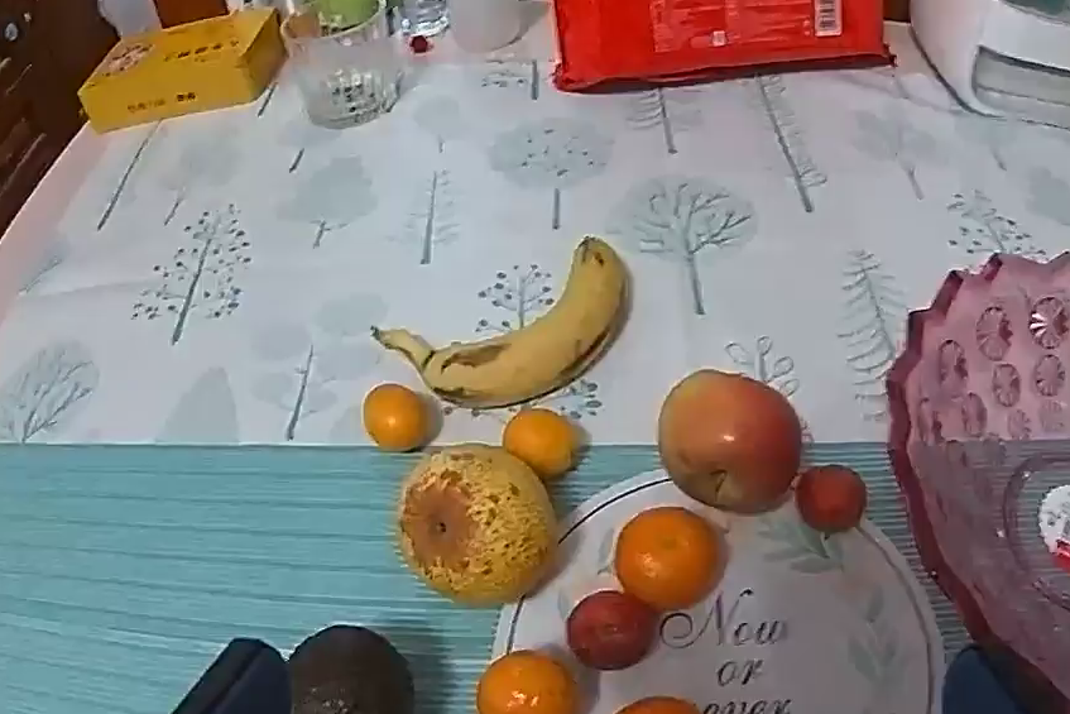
Nudge the red apple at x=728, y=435 a little leftward in the picture: are the dark avocado and the red apple then closer together or further apart? Format: JSON
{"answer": "closer together"}
Suppose the photo fades out column by column, beginning on the left. Is the dark avocado gone before the middle of the picture? Format: JSON
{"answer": "yes"}
A person stands in front of the camera, facing it. Which of their hands, left or right, is nearer to the red apple? Format: JSON
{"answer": "left"}
Nudging the yellow tissue box at x=222, y=58 so it sits further from the image's vertical centre line means moving it which way, right or left? Format: JSON
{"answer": "left"}
